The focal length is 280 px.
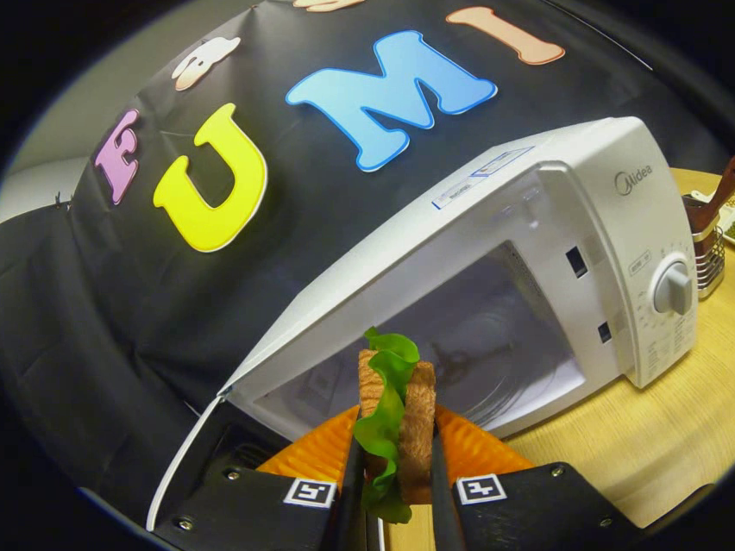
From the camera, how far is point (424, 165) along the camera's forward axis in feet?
1.448

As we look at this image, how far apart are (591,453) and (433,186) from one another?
45.7 cm

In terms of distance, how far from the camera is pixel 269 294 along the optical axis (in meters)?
0.553

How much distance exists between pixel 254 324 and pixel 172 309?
26.2 centimetres

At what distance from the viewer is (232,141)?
1.535 feet

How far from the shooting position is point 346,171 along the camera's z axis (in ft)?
1.526

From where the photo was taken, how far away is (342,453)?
0.286ft

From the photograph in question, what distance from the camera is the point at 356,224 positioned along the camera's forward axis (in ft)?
1.601

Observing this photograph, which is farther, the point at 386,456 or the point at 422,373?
the point at 422,373

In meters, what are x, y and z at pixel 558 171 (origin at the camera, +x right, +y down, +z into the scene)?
(0.087, -0.057, 0.098)

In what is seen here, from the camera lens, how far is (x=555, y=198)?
10.8cm

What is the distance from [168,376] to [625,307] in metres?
0.971

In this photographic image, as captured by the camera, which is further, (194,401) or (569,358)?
(194,401)

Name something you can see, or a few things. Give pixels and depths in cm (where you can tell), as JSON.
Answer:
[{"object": "sandwich", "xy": [395, 406], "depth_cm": 10.9}, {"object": "open microwave oven", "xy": [529, 269]}]

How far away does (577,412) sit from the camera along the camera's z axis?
0.550 feet

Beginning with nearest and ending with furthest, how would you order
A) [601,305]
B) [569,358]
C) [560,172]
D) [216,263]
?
1. [560,172]
2. [601,305]
3. [569,358]
4. [216,263]

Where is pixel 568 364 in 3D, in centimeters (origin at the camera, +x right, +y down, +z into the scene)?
(17.5, 8.6, 18.4)

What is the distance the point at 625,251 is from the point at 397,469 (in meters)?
0.163
